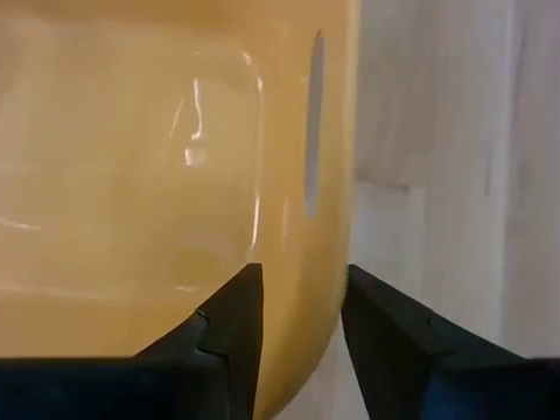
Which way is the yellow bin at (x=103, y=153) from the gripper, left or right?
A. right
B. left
B. left
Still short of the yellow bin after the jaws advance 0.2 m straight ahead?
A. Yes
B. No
B. No
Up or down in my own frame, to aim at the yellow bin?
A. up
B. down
A. up
